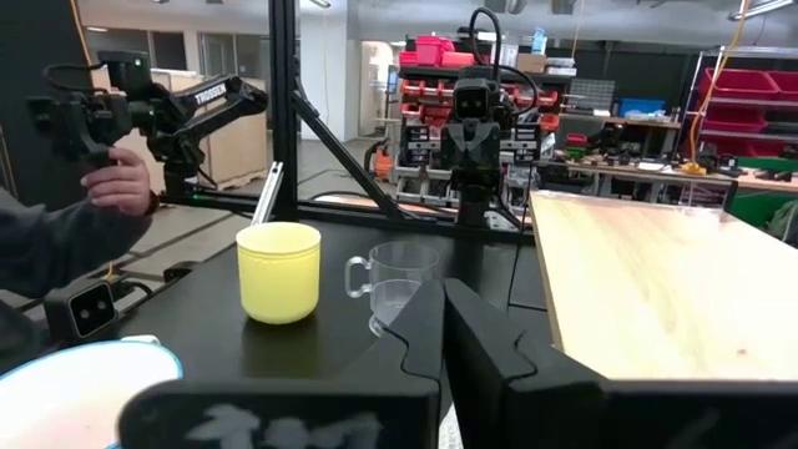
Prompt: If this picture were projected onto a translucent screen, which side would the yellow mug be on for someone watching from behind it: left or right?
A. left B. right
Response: B.

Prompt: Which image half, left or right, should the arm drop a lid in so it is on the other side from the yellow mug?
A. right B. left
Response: A.

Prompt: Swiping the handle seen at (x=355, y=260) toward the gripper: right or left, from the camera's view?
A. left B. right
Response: B.

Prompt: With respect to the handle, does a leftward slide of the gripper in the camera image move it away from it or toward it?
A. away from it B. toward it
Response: B.

